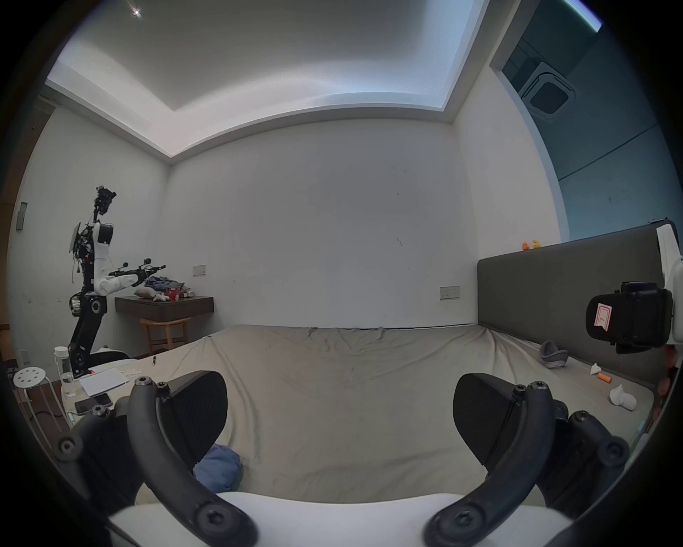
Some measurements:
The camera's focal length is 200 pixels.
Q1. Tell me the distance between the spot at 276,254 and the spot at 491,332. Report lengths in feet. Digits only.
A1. 5.4

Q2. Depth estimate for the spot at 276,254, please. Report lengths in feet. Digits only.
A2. 5.1

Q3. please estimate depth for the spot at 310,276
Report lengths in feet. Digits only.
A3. 5.0

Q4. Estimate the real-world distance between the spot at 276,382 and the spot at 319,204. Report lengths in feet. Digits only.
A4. 4.3

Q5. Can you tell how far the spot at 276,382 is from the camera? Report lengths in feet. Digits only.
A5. 2.2

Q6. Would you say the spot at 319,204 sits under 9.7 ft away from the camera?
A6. yes

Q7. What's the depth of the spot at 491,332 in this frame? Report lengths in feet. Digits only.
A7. 3.4

